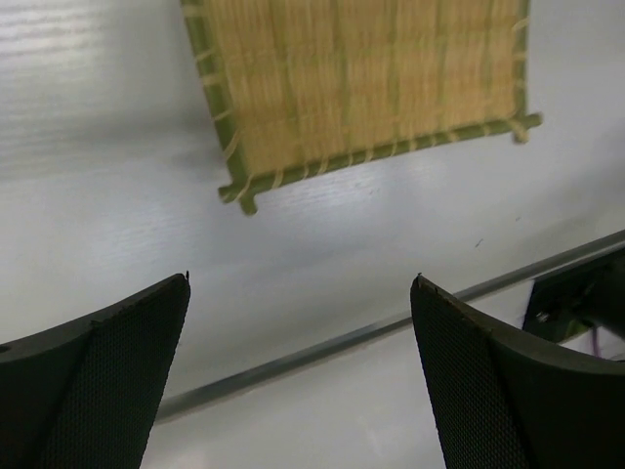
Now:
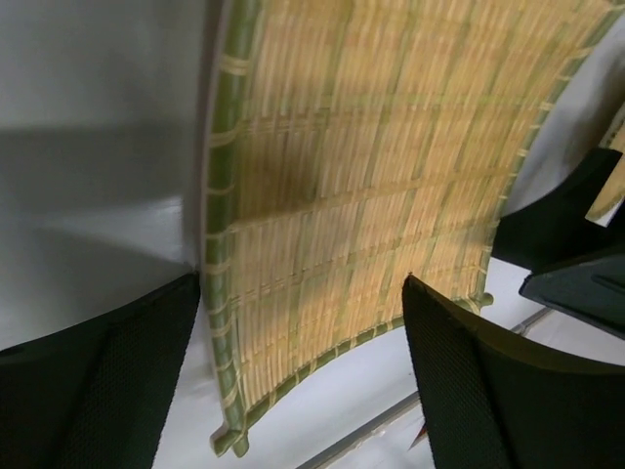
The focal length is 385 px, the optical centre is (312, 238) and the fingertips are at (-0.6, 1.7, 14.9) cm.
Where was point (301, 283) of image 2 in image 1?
[287, 60]
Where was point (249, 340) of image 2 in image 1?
[244, 108]
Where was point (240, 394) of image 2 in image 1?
[243, 158]
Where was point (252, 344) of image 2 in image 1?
[248, 113]
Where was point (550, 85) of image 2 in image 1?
out of view
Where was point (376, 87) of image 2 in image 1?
out of view
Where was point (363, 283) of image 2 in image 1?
[364, 81]
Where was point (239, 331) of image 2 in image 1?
[231, 94]
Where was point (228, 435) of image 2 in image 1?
[232, 186]
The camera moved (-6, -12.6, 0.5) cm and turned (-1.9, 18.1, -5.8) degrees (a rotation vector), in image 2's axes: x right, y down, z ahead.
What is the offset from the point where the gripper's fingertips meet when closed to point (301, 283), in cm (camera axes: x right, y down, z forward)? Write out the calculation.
Match in image 1: (287, 60)
Lens distortion: small
Without the rotation = (287, 60) rotated by (1.9, -18.1, 5.8) degrees = (178, 23)
Shift in y = 23 - 283 = -260 px
Pixels from centre = 23 - 238 = -215 px
Depth = (focal length × move down - pixels from centre × move ahead) / shift = (385 × (-12.6) - (-215) × 0.5) / (-260) = (-4851 - (-107.5)) / (-260) = -4743.5 / (-260) = 18.2 cm
Right of the camera = (x - centre x) × depth / focal length = (301 - 312) × 18.2 / 385 = -0.5 cm
Down from the camera = (y - centre y) × depth / focal length = (283 - 238) × 18.2 / 385 = 2.1 cm
Offset = (right, down, depth) - fingertips = (-0.5, 2.1, 18.2) - (-0.6, 1.7, 14.9) = (0.1, 0.4, 3.3) cm
Would the fingertips close on that exact spot? no
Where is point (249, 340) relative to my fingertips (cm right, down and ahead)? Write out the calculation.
Match in image 1: (244, 108)
Lens distortion: small
Without the rotation = (244, 108) rotated by (1.9, -18.1, 5.8) degrees = (121, 64)
Shift in y = 64 - 340 = -276 px
Pixels from centre = 64 - 238 = -174 px
Depth = (focal length × move down - pixels from centre × move ahead) / shift = (385 × (-12.6) - (-174) × 0.5) / (-276) = (-4851 - (-87)) / (-276) = -4764 / (-276) = 17.3 cm
Right of the camera = (x - centre x) × depth / focal length = (249 - 312) × 17.3 / 385 = -2.8 cm
Down from the camera = (y - centre y) × depth / focal length = (340 - 238) × 17.3 / 385 = 4.6 cm
Offset = (right, down, depth) - fingertips = (-2.8, 4.6, 17.3) - (-0.6, 1.7, 14.9) = (-2.2, 2.9, 2.4) cm
Would the fingertips close on that exact spot? no
